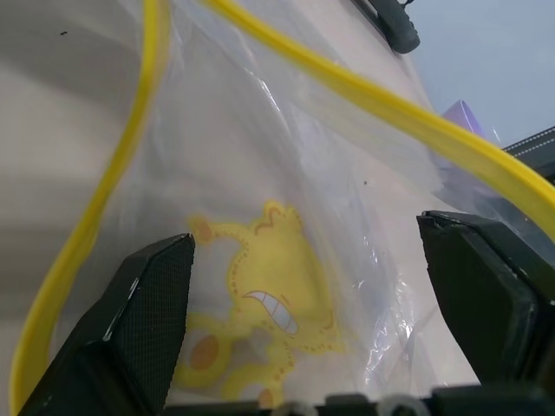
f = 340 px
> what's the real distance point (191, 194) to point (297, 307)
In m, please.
Approximately 0.061 m.
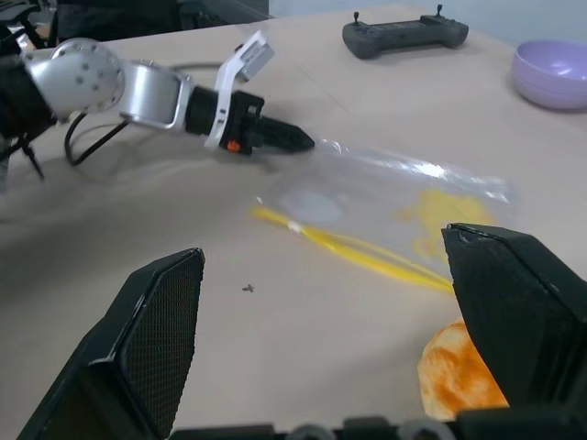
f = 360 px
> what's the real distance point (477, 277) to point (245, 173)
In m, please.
Approximately 0.306 m.
